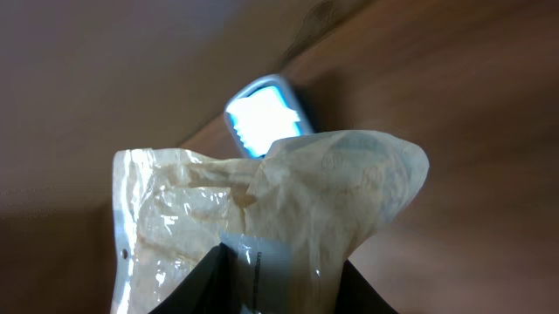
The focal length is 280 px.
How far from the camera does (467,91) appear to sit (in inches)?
11.38

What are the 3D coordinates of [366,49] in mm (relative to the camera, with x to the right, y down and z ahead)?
(115, -137, 361)

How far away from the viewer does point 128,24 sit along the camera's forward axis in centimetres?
30.1

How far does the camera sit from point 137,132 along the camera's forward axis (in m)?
0.52

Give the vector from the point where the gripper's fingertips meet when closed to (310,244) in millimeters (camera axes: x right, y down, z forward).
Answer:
(9, -11, -19)

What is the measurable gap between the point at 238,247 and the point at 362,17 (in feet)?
1.23

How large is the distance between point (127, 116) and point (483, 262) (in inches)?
20.22

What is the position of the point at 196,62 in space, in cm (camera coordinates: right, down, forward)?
(-10.9, -12.9, 38.7)

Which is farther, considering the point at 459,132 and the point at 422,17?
the point at 422,17

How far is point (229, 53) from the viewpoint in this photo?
38.7 centimetres

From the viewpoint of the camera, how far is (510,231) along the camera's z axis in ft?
0.86

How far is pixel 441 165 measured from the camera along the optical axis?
0.30 metres

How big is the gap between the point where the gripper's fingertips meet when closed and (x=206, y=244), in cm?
4.2

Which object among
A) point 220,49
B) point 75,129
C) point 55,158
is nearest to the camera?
point 220,49

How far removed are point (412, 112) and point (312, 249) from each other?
0.30 metres

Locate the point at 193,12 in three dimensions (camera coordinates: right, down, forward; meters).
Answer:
(-0.091, -0.157, 0.309)

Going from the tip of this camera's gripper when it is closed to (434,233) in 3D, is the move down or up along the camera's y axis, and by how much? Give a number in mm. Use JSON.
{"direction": "down", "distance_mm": 48}

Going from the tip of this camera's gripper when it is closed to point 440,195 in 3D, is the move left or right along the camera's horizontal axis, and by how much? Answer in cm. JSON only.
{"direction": "right", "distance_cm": 17.4}

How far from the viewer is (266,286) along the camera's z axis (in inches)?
2.92

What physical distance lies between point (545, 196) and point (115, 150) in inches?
25.42

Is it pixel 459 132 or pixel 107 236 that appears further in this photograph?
pixel 107 236

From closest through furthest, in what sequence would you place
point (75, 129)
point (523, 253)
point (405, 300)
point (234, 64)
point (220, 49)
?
point (523, 253) < point (405, 300) < point (220, 49) < point (234, 64) < point (75, 129)

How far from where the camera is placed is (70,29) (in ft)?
0.94

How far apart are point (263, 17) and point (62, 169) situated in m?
0.52

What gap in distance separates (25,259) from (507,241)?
1000 mm

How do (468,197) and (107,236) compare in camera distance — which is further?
(107,236)

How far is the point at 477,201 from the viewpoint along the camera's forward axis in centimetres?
27.8
